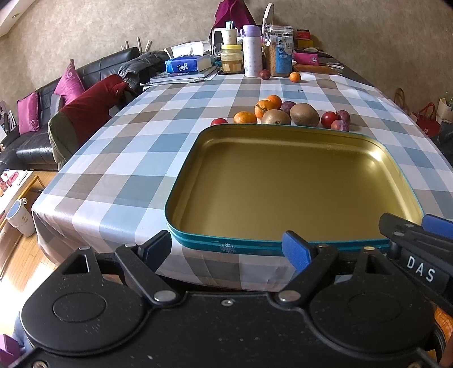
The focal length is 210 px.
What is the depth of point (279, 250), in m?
0.183
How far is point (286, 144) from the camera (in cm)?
33.5
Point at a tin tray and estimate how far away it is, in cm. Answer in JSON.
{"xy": [249, 183], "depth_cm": 28.2}
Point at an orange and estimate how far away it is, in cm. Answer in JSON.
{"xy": [244, 117], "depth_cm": 35.9}
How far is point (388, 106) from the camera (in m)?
0.471
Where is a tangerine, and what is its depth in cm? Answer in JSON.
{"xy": [294, 77], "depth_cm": 59.5}
